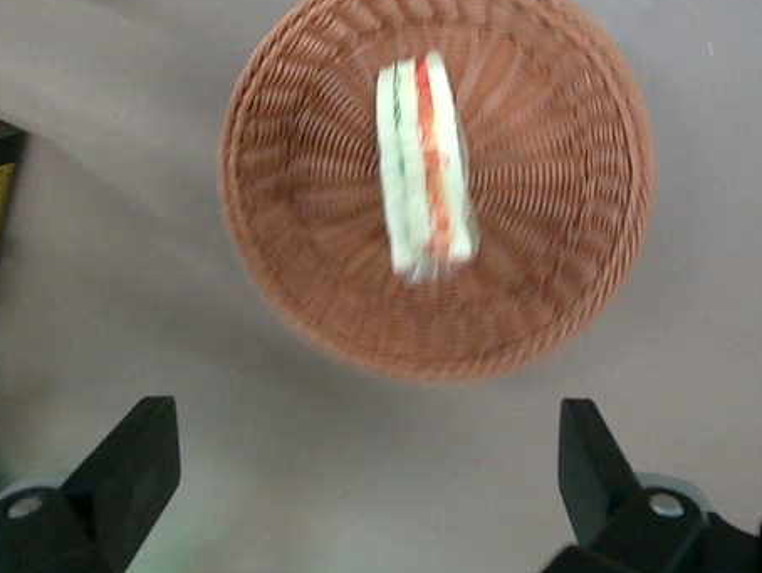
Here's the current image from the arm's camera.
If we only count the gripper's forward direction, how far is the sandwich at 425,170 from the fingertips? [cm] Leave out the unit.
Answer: 24
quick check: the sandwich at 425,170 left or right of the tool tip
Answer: right
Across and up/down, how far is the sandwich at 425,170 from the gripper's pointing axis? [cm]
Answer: right 2 and up 3
